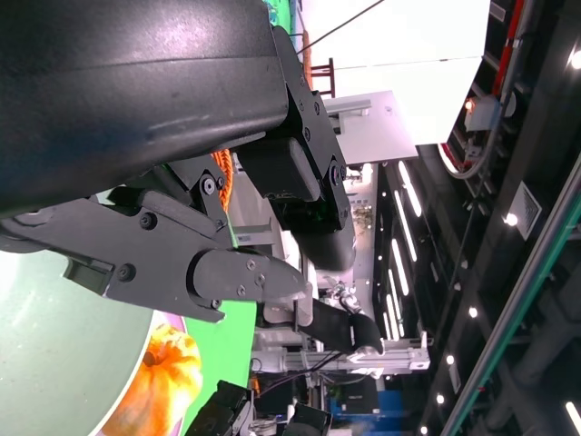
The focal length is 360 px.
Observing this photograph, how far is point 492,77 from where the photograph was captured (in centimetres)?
386.2

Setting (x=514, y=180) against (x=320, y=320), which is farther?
(x=514, y=180)

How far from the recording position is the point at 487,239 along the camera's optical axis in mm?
3791

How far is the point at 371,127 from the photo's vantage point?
4.546 feet

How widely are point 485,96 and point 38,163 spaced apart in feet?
14.10

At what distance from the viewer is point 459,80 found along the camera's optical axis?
76.73 inches

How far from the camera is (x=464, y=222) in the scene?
15.209 ft

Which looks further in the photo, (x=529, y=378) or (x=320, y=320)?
(x=529, y=378)

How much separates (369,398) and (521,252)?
2111mm

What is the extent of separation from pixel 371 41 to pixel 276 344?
2102mm

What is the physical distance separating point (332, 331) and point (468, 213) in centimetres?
336.7

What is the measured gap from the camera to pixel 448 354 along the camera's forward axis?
477.4 centimetres

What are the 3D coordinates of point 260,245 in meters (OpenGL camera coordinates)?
(-0.140, -0.102, -1.354)

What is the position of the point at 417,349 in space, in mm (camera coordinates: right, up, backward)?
(799, -867, -2346)

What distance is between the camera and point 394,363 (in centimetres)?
234.1

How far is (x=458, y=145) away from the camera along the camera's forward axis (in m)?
4.68

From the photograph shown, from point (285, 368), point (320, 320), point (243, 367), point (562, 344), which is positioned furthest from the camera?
point (562, 344)

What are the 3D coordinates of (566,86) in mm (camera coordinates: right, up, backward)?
(2036, 998, -2648)

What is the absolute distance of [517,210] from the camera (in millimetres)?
3243

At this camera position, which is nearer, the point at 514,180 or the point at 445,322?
the point at 514,180

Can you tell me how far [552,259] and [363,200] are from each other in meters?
2.56

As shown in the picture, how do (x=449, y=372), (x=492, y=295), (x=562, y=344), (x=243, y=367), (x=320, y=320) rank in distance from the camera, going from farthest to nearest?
(x=449, y=372), (x=492, y=295), (x=562, y=344), (x=320, y=320), (x=243, y=367)

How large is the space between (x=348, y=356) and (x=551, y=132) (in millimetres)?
2408
